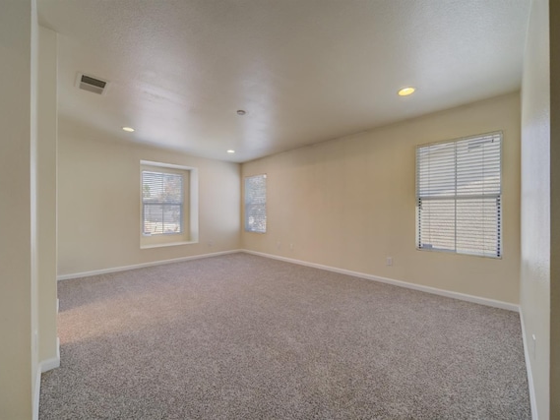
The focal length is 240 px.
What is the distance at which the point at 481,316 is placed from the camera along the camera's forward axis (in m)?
2.57

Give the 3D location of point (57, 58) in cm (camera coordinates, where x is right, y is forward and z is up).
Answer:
(-182, 193, 124)

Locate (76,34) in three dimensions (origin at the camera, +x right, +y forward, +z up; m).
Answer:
(-1.52, 1.75, 1.30)

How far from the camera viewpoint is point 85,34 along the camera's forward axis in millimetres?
1751

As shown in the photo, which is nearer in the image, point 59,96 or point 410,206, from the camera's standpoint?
point 59,96

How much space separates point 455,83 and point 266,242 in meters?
4.62

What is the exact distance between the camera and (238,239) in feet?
21.7

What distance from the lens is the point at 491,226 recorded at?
2880 mm

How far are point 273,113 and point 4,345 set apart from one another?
3107 mm

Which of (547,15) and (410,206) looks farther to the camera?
(410,206)

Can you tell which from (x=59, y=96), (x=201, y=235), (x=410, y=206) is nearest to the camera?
(x=59, y=96)

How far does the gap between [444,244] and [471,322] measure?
107 centimetres

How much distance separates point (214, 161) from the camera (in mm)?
6059

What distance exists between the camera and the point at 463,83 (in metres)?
2.46

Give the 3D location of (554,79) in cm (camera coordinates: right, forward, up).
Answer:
(112, 96, 53)

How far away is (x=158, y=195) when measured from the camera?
5527 millimetres

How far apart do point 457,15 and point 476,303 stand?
308 centimetres

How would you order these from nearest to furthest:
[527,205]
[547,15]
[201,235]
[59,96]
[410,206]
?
[547,15] < [527,205] < [59,96] < [410,206] < [201,235]

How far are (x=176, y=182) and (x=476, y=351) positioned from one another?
6014mm

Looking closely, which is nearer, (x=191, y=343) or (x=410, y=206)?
(x=191, y=343)

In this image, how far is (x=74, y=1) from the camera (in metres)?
1.47

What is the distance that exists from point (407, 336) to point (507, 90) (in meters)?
2.90

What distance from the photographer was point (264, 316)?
8.61ft
